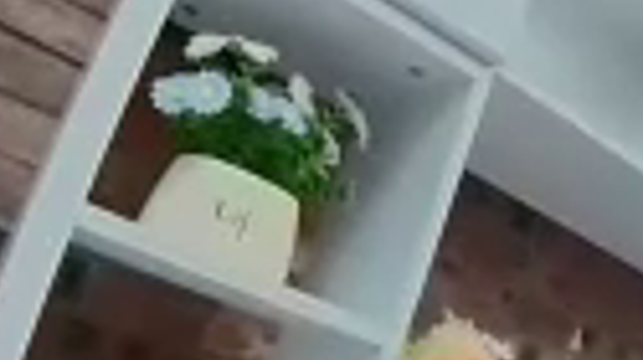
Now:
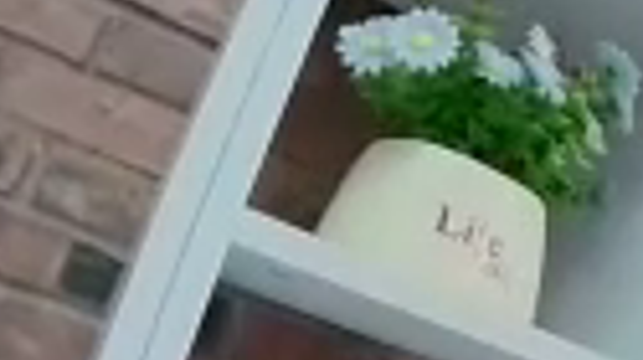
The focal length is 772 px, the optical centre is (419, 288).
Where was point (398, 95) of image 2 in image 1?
[192, 127]
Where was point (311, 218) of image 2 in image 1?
[131, 209]
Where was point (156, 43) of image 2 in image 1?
[37, 65]
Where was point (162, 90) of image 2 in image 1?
[40, 100]
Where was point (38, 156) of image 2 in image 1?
out of view
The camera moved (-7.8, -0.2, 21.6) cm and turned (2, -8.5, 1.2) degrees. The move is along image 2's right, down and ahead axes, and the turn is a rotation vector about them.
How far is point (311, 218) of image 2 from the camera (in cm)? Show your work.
In image 1: (131, 209)
Lens distortion: too large to triangulate
Depth ≈ 62.2 cm
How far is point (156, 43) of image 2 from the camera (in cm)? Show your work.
In image 1: (37, 65)
Lens distortion: too large to triangulate
Depth ≈ 59.0 cm
